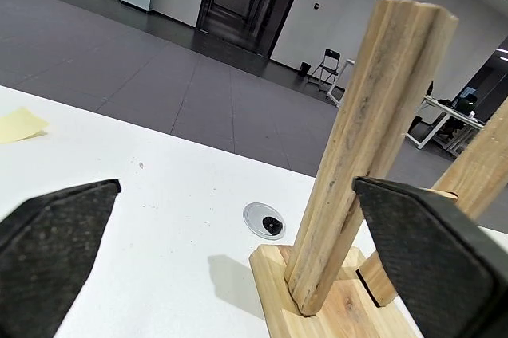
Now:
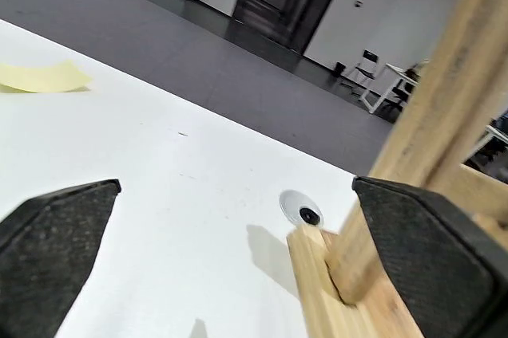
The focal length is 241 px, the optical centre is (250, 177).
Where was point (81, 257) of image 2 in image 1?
on the gripper
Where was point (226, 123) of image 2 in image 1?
[186, 144]
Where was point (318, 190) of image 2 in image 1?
[280, 199]
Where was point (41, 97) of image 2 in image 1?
out of view
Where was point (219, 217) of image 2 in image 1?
[180, 241]
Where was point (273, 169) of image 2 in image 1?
[235, 184]
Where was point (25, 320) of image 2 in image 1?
on the gripper
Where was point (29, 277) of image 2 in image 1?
on the gripper
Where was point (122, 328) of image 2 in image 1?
out of view
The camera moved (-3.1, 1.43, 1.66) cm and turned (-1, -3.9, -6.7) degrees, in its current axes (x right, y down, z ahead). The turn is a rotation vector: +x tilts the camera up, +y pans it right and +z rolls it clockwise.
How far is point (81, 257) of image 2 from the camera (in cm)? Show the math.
Same point in image 1: it moves with the camera, so can't triangulate
Depth by eye ≈ 7.5 cm
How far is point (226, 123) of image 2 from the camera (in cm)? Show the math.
Same point in image 1: (186, 144)
Lens distortion: small
Corrected for the turn = (186, 144) rotated by (1, 3.9, 6.7) degrees = (208, 134)
Disparity in x = 208 − 226 = -18 px
Pixels from centre = 208 − 250 = -42 px
Depth = (focal length × move right − pixels from centre × move ahead) / disparity = (241 × (-3.1) − (-42) × 1.66) / (-18) = (-747.1 − (-69.72)) / (-18) = -677.38 / (-18) = 37.6 cm
